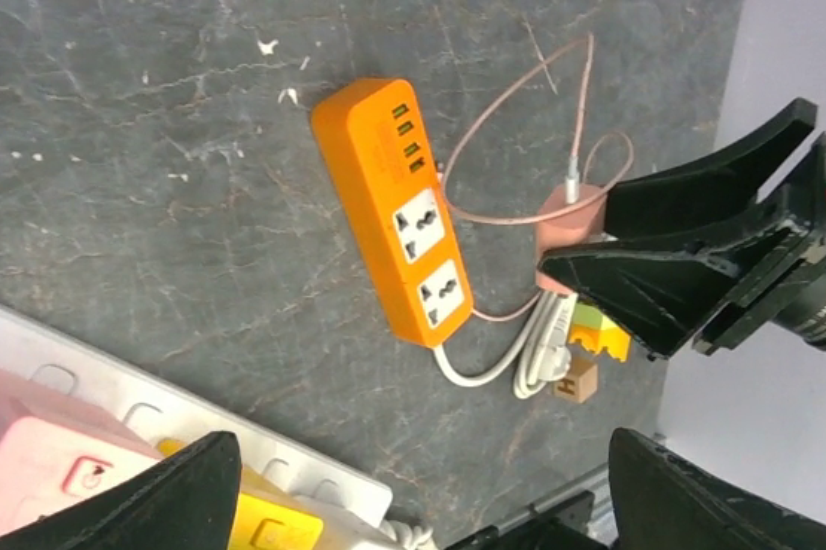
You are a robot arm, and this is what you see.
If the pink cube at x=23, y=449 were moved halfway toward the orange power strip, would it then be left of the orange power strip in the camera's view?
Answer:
yes
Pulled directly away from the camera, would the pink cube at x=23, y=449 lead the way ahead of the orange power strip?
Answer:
no
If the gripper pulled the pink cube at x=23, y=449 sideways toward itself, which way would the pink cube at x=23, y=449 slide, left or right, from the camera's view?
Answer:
right
